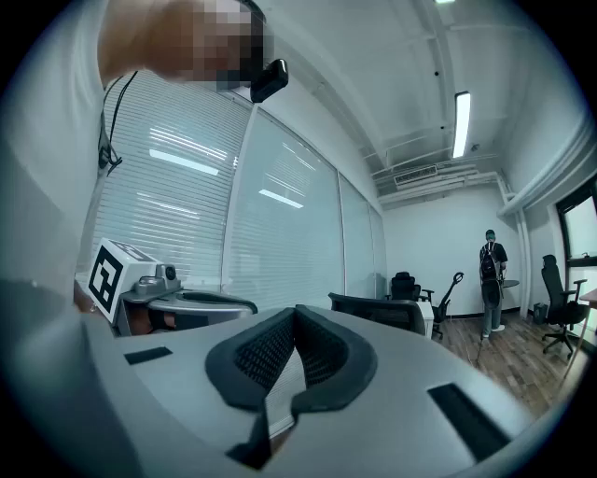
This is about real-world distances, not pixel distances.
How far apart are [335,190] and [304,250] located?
836 mm

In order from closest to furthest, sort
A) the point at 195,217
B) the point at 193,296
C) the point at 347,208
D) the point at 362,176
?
the point at 193,296
the point at 195,217
the point at 347,208
the point at 362,176

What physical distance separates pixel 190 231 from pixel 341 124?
263.6 centimetres

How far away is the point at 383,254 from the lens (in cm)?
270.1

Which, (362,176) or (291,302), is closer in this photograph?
(291,302)

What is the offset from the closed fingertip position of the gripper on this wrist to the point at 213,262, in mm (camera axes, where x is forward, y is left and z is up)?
(421, 349, -56)

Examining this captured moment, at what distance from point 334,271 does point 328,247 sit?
0.736 feet

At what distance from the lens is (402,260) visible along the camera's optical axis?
2.71m

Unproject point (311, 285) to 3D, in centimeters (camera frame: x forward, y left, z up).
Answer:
(96.6, -8.6, -34.6)

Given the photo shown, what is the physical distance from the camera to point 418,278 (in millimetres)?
2417

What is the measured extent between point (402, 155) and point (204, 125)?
3.27 meters

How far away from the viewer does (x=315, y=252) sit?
1055 millimetres

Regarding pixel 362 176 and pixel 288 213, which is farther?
pixel 362 176

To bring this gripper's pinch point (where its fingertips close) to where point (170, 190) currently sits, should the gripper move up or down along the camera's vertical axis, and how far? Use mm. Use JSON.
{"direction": "up", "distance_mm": 233}

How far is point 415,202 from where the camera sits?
2.69m

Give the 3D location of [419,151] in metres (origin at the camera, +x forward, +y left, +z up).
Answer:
(2.028, -2.384, 1.680)

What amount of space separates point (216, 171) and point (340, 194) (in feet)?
4.24

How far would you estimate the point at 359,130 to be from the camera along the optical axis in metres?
1.99

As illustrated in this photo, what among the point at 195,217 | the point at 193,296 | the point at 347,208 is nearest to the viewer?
the point at 193,296

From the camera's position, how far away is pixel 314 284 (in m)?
1.00

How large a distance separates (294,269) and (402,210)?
3304mm

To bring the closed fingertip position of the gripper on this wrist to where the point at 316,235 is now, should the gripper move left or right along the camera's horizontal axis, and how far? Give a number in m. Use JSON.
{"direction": "right", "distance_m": 0.145}

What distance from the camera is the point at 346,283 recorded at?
53.95 inches

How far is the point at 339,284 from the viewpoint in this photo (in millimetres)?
1261

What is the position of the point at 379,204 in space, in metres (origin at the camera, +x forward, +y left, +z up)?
(2.903, -1.818, 0.715)

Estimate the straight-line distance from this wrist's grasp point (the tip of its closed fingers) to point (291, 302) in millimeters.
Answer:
791

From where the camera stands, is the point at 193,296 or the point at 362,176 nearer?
the point at 193,296
